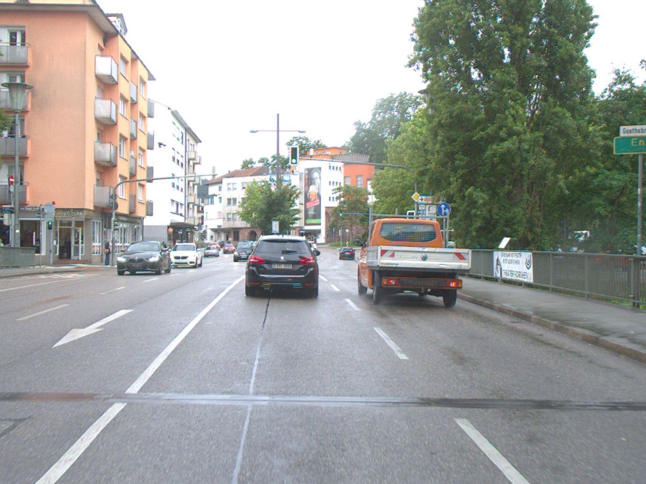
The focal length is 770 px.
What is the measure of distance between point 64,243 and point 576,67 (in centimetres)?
3865

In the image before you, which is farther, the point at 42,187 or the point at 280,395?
the point at 42,187

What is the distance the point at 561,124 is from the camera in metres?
37.6

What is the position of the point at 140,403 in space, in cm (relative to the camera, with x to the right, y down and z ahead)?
(-164, 138, 684)

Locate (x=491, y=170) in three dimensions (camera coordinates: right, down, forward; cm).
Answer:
(835, -336, 3818)

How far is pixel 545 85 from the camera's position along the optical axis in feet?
122

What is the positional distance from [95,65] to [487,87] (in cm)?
2856

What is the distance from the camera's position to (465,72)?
40.5 metres

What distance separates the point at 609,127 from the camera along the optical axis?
127 ft

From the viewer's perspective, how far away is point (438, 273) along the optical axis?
17.8m

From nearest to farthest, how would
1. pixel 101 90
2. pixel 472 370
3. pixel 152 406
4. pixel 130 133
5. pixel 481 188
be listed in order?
pixel 152 406 → pixel 472 370 → pixel 481 188 → pixel 101 90 → pixel 130 133

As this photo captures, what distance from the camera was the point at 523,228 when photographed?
37.9m

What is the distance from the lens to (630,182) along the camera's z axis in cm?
4069

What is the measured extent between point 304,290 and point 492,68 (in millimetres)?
21373

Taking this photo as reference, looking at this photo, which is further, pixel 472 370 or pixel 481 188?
pixel 481 188

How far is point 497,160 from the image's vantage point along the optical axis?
39768mm

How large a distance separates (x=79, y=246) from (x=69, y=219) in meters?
1.98

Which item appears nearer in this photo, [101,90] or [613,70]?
[613,70]

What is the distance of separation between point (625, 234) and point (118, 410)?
3609cm

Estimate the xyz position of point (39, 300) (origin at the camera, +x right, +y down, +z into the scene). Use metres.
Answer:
(-6.06, 1.19, 16.25)

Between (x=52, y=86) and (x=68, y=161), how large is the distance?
4788 millimetres

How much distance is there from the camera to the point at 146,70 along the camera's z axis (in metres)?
66.1

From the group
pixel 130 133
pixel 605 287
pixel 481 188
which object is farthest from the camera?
pixel 130 133
